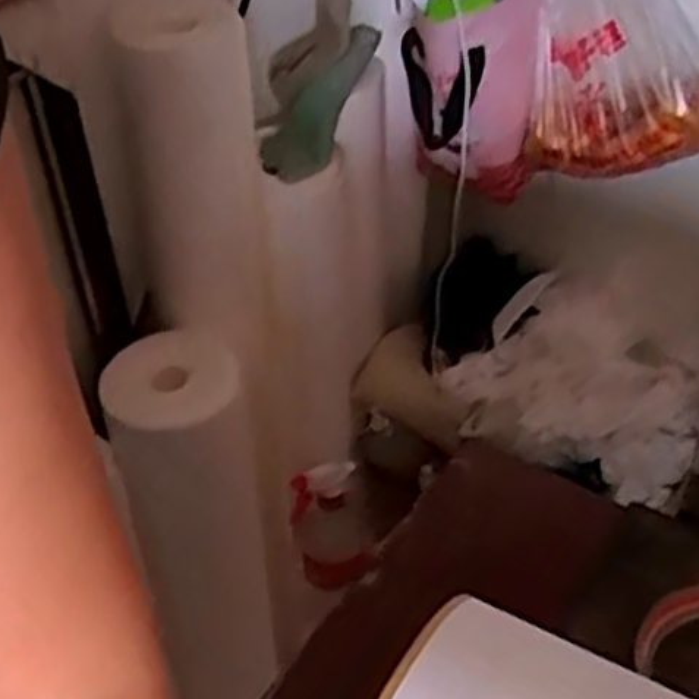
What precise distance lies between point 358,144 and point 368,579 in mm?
797

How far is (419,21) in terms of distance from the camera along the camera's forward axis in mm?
1098

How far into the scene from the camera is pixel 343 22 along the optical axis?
47.20 inches

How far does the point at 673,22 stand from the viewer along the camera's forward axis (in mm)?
1094

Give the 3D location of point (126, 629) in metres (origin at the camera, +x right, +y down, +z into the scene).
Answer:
(-0.058, 0.073, 0.283)

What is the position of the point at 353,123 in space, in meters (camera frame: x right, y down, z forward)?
(0.006, -0.255, 1.227)

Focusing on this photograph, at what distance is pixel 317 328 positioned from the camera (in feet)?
4.315

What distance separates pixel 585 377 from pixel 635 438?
0.310 feet

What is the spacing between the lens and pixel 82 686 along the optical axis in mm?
274

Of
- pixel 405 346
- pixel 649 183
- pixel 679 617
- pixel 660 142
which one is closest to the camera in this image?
pixel 679 617

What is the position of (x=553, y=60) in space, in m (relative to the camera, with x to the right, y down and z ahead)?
(0.217, -0.306, 1.147)

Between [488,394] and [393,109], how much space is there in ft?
1.176

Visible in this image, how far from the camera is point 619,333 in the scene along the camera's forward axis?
1456mm

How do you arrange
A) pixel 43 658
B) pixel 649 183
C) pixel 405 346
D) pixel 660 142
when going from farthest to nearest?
pixel 405 346 > pixel 649 183 > pixel 660 142 > pixel 43 658

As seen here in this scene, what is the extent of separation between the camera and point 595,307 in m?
1.449

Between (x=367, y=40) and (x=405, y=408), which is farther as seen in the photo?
(x=405, y=408)

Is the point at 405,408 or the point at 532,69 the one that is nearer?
the point at 532,69

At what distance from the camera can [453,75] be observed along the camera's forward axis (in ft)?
3.533

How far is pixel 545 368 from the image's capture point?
1.343 meters

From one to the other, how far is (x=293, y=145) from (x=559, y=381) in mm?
451

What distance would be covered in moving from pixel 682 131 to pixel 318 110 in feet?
1.209

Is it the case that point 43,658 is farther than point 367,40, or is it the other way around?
point 367,40

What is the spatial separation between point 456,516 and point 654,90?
69.9 centimetres
